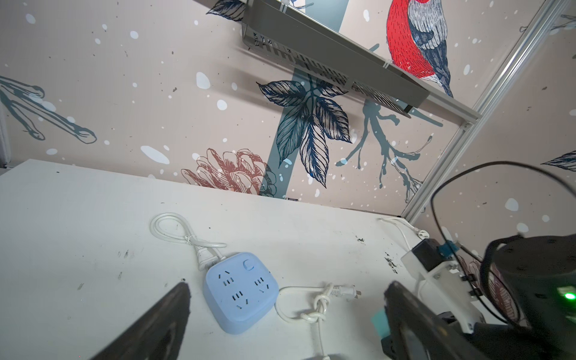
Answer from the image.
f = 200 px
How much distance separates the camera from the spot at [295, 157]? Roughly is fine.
61 cm
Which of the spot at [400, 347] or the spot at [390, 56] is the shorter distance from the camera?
the spot at [400, 347]
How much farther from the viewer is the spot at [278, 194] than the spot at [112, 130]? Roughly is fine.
20 cm
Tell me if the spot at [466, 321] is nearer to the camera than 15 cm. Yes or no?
no
